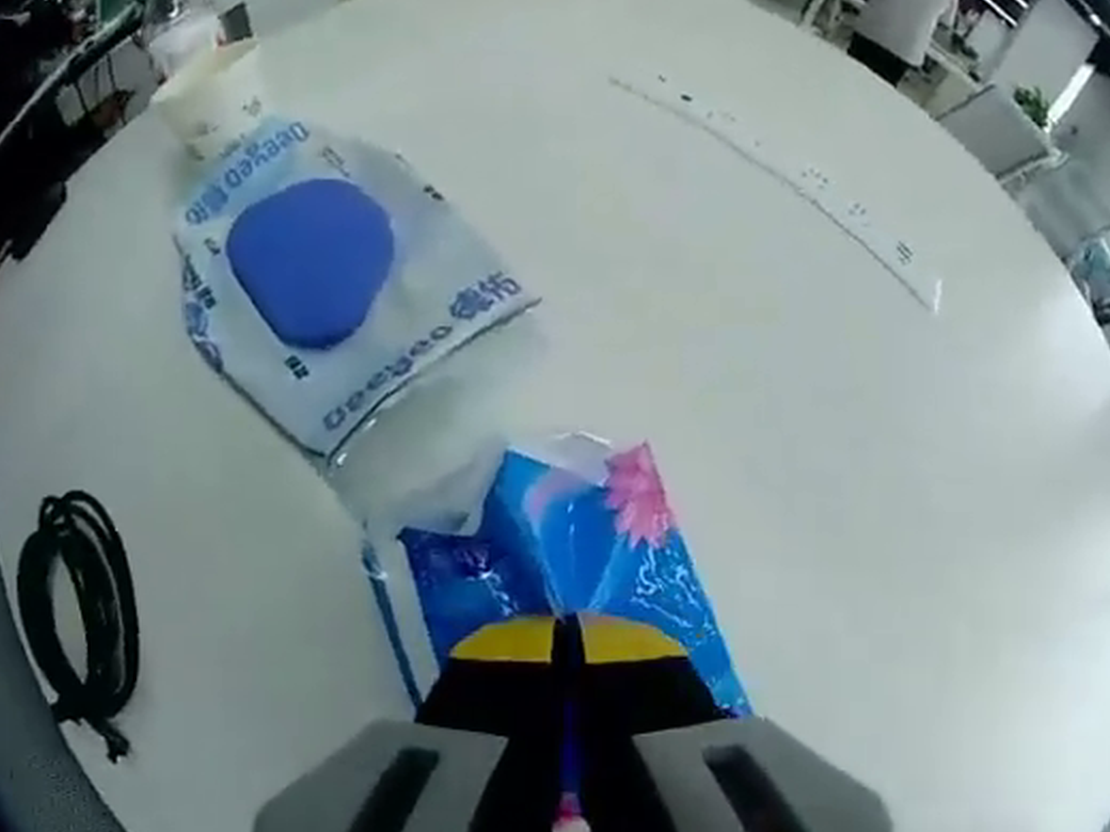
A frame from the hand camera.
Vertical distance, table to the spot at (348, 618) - 0 mm
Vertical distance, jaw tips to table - 20 mm
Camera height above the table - 157 mm
